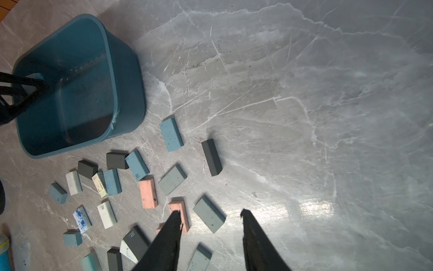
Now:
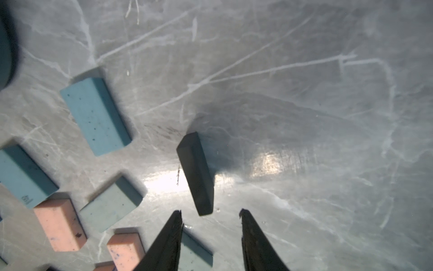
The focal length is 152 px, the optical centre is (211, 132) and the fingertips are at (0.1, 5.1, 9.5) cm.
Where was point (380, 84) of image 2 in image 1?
[297, 107]
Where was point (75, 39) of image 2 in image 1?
[165, 104]
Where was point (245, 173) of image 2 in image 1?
[238, 160]
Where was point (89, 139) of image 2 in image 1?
[166, 144]
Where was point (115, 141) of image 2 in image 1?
[177, 143]
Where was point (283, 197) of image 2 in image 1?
[261, 174]
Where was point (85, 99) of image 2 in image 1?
[167, 126]
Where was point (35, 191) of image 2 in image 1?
[141, 171]
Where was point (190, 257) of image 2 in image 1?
[210, 214]
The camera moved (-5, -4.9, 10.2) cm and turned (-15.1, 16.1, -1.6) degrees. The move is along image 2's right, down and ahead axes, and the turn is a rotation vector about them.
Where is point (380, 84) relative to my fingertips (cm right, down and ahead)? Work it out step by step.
In image 1: (297, 107)
Lens distortion: small
With the camera's turn undone = (297, 107) rotated by (15.1, -16.1, 1.6) degrees = (252, 70)
Parallax in x = 252 - 380 = -128 px
Pixels from centre = 252 - 211 = 41 px
Depth = (focal length · move right - pixels from centre · move ahead) / parallax = (152 · (-5) - 41 · 10.2) / (-128) = (-760 - 418.2) / (-128) = -1178.2 / (-128) = 9.2 cm
Right of the camera ≈ 10.3 cm
Down from the camera ≈ -2.7 cm
Offset = (right, down, depth) - fingertips = (10.3, -2.7, 9.2) - (0.1, 5.1, 9.5) = (10.2, -7.8, -0.3) cm
If I closed now, would that point be between the fingertips? no
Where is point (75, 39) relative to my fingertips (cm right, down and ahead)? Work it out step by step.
In image 1: (165, 104)
Lens distortion: small
With the camera's turn undone = (165, 104) rotated by (15.1, -16.1, 1.6) degrees = (106, 49)
Parallax in x = 106 - 75 = 31 px
Pixels from centre = 106 - 211 = -105 px
Depth = (focal length · move right - pixels from centre · move ahead) / parallax = (152 · (-5) - (-105) · 10.2) / 31 = (-760 - (-1071)) / 31 = 311 / 31 = 10.0 cm
Right of the camera ≈ -9.0 cm
Down from the camera ≈ -5.7 cm
Offset = (right, down, depth) - fingertips = (-9.0, -5.7, 10.0) - (0.1, 5.1, 9.5) = (-9.1, -10.8, 0.5) cm
If I closed now, would that point be between the fingertips? no
